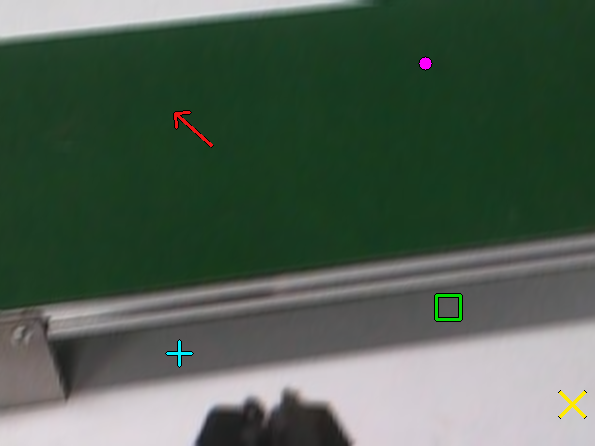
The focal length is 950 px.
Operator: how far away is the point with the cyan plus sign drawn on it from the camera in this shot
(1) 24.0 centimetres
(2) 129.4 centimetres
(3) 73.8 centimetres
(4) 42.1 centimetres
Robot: (4)
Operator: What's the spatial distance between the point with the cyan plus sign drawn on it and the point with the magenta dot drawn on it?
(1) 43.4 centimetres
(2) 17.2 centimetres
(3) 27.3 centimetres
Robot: (2)
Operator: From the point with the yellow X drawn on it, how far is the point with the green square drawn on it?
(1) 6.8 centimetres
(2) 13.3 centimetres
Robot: (1)
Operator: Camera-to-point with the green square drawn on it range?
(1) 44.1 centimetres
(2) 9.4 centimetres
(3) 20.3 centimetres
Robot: (1)
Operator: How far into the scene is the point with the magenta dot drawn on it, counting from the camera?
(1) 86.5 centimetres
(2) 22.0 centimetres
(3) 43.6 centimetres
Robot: (3)
